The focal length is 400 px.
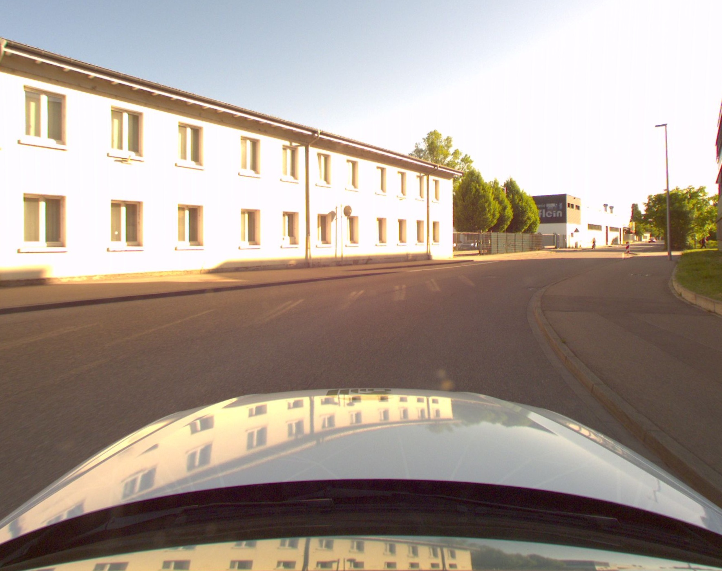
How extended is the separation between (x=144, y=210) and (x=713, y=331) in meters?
14.9

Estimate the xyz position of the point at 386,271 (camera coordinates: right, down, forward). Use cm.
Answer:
(113, -64, 1766)

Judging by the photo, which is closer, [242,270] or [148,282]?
[148,282]

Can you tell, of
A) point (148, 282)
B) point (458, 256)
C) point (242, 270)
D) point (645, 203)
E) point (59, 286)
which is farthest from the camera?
point (645, 203)

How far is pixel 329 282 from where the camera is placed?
13964 mm

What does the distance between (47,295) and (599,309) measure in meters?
12.5

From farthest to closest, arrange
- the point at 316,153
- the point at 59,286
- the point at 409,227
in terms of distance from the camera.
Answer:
the point at 409,227 > the point at 316,153 > the point at 59,286

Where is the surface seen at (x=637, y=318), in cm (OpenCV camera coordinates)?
(496, 56, 733)

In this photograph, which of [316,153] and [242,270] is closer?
[242,270]

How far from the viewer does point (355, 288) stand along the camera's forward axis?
12521mm

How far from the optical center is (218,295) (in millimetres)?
10601

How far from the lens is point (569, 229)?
60284mm

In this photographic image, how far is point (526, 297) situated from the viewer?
11071 millimetres

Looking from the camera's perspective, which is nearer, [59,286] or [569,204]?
[59,286]

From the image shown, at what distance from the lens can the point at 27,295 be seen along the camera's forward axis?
9.49 m

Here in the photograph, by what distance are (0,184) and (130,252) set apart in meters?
3.79

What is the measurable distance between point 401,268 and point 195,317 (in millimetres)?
15023

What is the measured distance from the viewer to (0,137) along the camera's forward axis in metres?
10.2

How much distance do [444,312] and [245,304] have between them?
4542 millimetres

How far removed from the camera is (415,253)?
26.7 metres

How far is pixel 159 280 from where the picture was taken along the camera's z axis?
12.7m

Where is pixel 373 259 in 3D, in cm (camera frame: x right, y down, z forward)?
(71, -155, 2312)

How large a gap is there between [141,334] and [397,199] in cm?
2041
